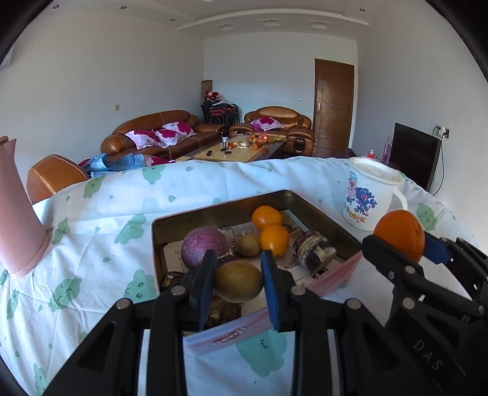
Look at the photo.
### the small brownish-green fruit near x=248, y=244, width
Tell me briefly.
Probably around 27mm.

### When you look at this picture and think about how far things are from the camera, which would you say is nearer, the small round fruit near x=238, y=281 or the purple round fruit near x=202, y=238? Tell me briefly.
The small round fruit, I think.

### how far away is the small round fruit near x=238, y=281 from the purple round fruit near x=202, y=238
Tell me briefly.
Straight line: 87mm.

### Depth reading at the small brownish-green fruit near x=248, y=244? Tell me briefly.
It's about 209mm away.

